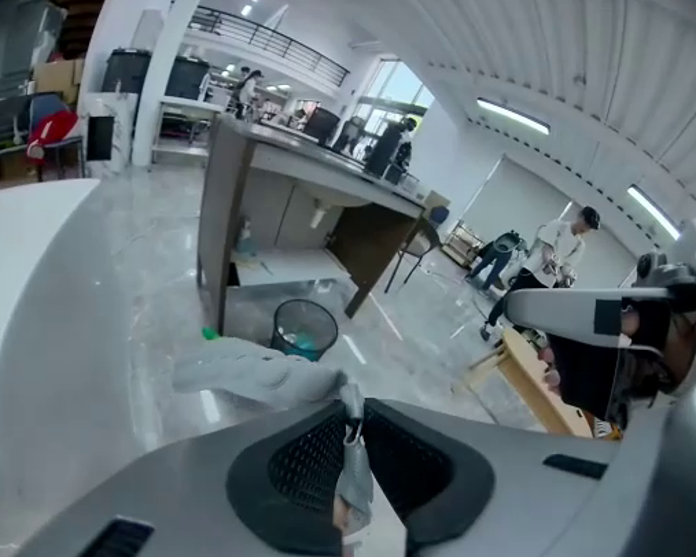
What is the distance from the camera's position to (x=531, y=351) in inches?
40.13

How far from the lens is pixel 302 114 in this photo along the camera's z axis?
9.690 feet

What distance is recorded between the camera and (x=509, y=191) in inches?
135.15

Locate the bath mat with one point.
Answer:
(352, 475)

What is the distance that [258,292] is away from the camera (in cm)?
106.8

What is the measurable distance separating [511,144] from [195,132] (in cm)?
541.9

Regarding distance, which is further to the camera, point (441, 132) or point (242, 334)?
point (441, 132)

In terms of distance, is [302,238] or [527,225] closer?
[302,238]

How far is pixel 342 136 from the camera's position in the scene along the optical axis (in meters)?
3.260

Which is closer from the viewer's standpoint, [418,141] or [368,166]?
[368,166]

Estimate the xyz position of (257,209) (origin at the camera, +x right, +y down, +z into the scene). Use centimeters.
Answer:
(-41.1, -32.0, 88.9)

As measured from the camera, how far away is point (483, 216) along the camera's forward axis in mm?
3845

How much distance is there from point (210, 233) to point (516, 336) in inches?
66.58

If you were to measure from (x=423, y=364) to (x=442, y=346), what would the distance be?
0.355 meters

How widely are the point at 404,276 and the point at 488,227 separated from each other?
10.065ft

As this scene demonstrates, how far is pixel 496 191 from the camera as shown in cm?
361.1

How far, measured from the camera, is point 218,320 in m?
0.601

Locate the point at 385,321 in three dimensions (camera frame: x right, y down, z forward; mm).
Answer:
(251, 292, 1366)
